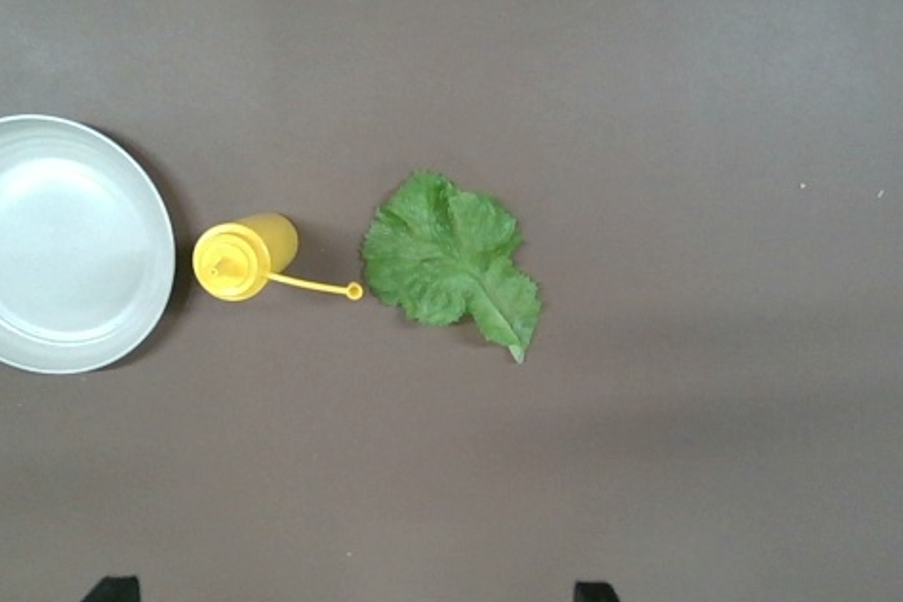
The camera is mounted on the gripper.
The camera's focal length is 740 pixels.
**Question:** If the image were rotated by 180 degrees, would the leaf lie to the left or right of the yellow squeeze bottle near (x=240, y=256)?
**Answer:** left

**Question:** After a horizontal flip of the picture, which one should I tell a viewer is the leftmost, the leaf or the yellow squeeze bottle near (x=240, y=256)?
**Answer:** the leaf

